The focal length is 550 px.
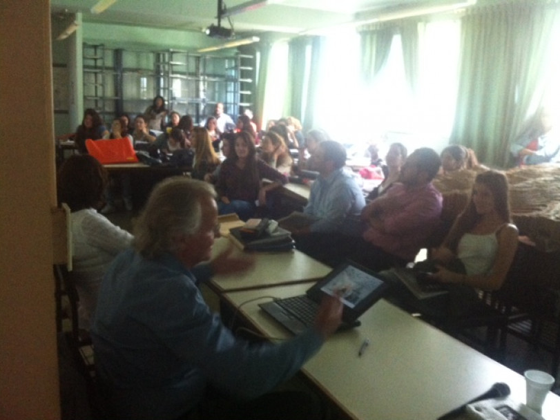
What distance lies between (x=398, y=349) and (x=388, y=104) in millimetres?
7805

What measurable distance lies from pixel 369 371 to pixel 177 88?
12.1 m

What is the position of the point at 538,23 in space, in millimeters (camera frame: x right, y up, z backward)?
(2957, 2125, -6297)

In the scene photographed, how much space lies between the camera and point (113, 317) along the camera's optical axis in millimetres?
1560

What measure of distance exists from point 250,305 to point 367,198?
3.25 m

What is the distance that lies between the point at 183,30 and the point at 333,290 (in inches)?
472

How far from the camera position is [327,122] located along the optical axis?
1070 cm

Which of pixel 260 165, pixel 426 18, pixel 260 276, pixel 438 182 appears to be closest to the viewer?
pixel 260 276

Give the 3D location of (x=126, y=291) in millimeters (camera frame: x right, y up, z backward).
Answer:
(-433, -228, -1552)

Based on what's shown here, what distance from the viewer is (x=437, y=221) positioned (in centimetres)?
361

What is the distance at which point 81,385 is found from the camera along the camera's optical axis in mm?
1617

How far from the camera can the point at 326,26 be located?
9516 millimetres

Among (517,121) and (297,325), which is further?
(517,121)

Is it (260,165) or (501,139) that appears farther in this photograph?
(501,139)

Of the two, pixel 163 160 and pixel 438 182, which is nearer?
pixel 438 182

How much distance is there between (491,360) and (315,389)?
24.4 inches

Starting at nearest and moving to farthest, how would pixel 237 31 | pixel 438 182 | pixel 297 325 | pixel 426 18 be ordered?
pixel 297 325
pixel 438 182
pixel 426 18
pixel 237 31

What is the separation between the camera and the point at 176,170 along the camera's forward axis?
22.8 feet

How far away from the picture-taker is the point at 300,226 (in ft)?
13.3

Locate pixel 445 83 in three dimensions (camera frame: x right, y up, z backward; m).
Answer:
(2.37, 1.81, -7.88)

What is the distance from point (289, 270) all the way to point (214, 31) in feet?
17.9

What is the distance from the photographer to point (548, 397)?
5.20ft

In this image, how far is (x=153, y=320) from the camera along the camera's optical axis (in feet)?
4.89
